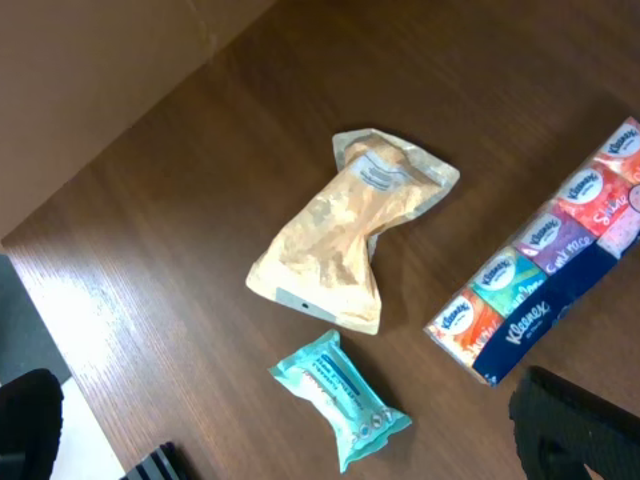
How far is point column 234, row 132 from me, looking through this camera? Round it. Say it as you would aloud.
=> fifty-four centimetres
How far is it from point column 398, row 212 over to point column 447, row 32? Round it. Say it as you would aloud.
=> twenty-four centimetres
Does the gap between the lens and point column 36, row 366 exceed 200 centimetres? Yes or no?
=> no
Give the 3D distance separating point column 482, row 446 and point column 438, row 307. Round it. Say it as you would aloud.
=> thirteen centimetres
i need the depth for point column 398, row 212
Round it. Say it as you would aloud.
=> forty-five centimetres
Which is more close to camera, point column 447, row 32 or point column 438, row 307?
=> point column 438, row 307
